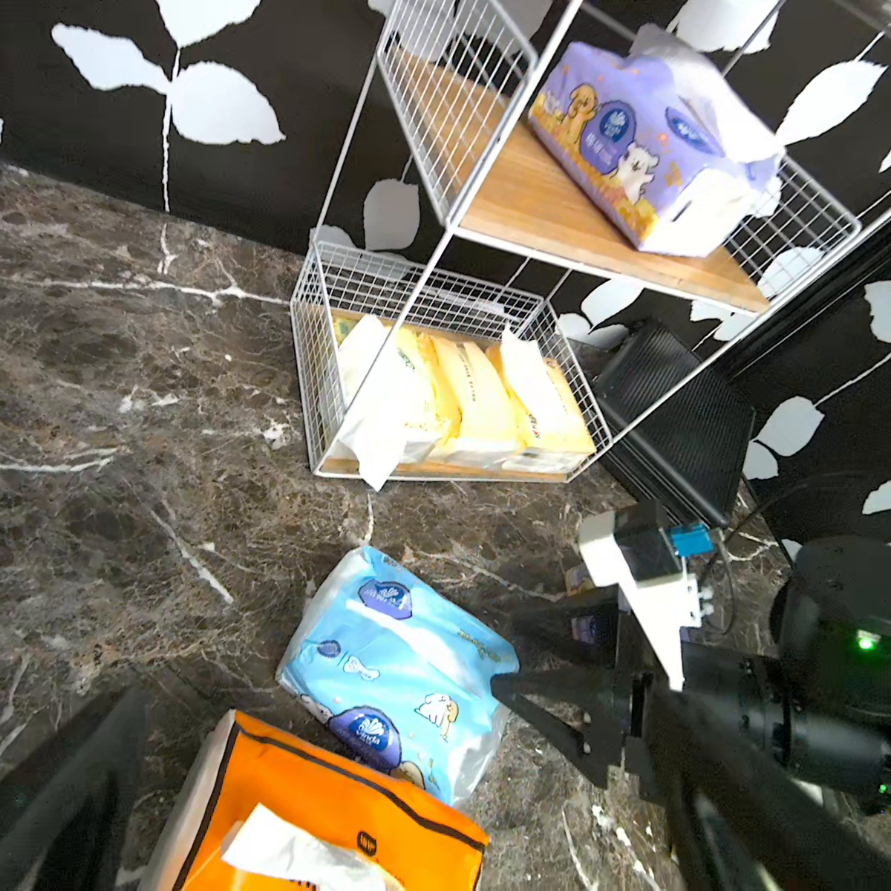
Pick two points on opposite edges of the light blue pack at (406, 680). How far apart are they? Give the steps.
Physical size ~ 15.1 cm
Edge pixels: (306, 609), (497, 746)
Apparent size = sqrt((497 - 306)**2 + (746 - 609)**2) = 235 px
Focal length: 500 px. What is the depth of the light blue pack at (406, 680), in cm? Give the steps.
Depth = focal length * physical size / apparent size = 500 * 15.1 / 235 = 32.1 cm
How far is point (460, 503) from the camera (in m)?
0.485
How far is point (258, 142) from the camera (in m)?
0.515
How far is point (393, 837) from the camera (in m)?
0.238
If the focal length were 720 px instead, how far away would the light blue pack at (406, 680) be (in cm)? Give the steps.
Depth = focal length * physical size / apparent size = 720 * 15.1 / 235 = 46.3 cm
